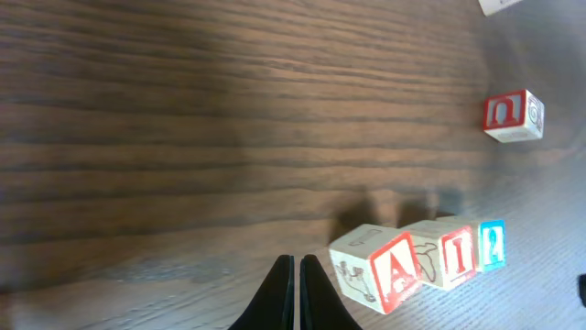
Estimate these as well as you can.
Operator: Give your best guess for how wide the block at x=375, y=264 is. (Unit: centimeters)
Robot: Around 4.1 centimeters, I'd say.
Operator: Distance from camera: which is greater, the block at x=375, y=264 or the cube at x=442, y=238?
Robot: The cube is further away.
